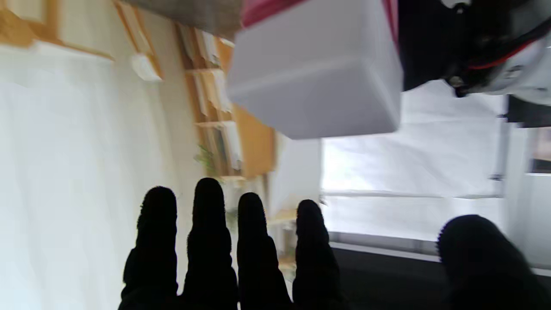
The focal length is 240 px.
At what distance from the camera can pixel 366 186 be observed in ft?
5.36

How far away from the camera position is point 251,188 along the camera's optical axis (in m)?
0.58

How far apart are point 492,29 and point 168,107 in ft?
1.43

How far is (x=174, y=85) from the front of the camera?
45.2 centimetres

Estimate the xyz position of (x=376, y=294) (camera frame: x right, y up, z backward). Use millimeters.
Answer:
(1143, -1467, -2489)

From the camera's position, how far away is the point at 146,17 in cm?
43.7

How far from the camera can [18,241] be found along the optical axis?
258mm

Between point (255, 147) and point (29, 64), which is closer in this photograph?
point (29, 64)

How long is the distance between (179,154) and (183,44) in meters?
0.24

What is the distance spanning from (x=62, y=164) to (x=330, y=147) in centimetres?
154.3

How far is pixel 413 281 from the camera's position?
239.3 centimetres

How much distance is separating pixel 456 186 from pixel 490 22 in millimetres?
1705

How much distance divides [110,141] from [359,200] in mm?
1610

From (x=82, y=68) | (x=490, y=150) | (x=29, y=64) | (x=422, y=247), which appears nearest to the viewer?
(x=29, y=64)

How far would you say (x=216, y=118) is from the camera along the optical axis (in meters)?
0.51

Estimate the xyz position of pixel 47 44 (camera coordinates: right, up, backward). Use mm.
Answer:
(-299, 150, -310)

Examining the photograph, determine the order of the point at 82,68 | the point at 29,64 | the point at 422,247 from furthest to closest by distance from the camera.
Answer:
the point at 422,247 > the point at 82,68 > the point at 29,64

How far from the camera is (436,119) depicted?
144.7cm

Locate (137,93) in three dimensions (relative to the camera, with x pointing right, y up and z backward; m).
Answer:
(-0.222, 0.107, -0.393)

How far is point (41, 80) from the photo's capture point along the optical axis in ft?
0.98

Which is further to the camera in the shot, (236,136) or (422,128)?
(422,128)

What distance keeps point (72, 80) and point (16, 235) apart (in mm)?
207

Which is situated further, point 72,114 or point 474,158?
point 474,158
